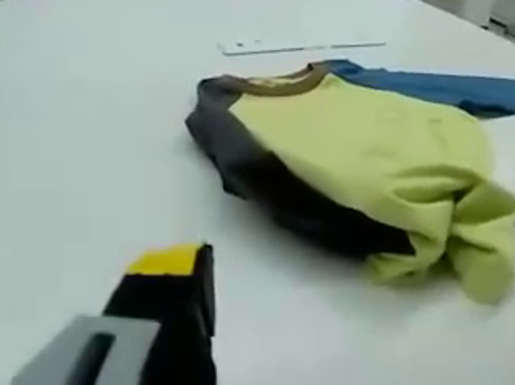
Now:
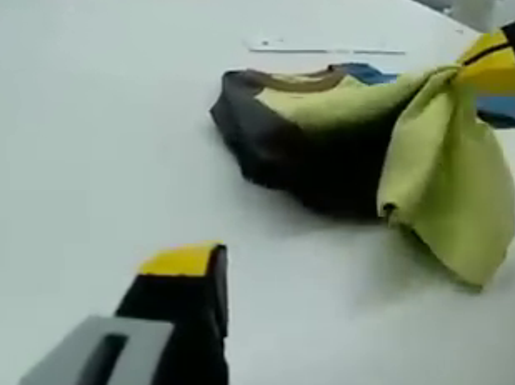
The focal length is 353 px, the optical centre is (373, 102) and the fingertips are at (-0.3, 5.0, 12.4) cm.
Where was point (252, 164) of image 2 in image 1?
[233, 172]
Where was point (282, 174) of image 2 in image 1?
[265, 180]
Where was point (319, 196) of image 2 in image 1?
[307, 203]
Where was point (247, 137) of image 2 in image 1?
[226, 146]
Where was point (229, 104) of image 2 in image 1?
[205, 113]
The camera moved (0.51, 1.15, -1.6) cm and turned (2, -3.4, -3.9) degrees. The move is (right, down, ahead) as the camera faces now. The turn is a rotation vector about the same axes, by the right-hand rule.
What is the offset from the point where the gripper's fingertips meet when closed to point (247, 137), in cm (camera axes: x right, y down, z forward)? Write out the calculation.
Match in image 1: (226, 146)
Lens distortion: too large to triangulate
Estimated depth ≈ 26.3 cm
Right of the camera ≈ -9.9 cm
Down from the camera ≈ 2.8 cm
Offset = (right, down, depth) - fingertips = (-9.9, 2.8, 26.3) - (-0.3, 5.0, 12.4) = (-9.6, -2.2, 13.9) cm
Between the fingers? no
